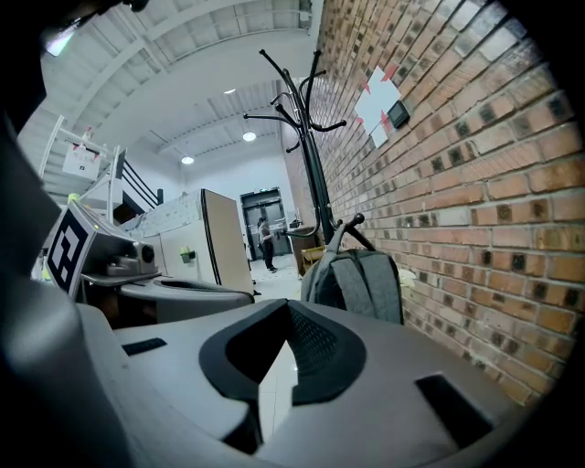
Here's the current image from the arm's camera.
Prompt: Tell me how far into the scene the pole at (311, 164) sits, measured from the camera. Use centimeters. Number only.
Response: 37.9

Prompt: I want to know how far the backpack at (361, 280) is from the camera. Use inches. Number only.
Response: 10.2

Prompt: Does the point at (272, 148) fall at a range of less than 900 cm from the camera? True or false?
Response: True

